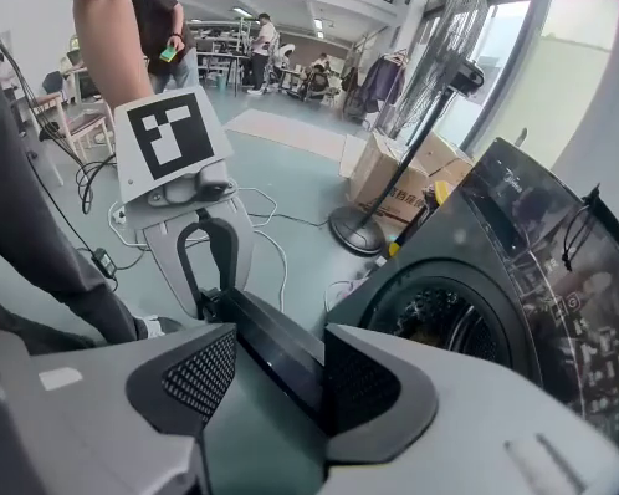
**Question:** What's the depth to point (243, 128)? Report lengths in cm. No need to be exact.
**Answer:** 176 cm

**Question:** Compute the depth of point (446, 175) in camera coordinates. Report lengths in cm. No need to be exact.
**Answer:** 104 cm

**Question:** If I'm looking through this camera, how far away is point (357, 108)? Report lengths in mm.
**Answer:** 3200 mm

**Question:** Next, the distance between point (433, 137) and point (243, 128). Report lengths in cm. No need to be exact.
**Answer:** 183 cm

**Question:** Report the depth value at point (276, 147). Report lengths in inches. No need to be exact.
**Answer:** 66 in

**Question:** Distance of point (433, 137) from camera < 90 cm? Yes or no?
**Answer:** no

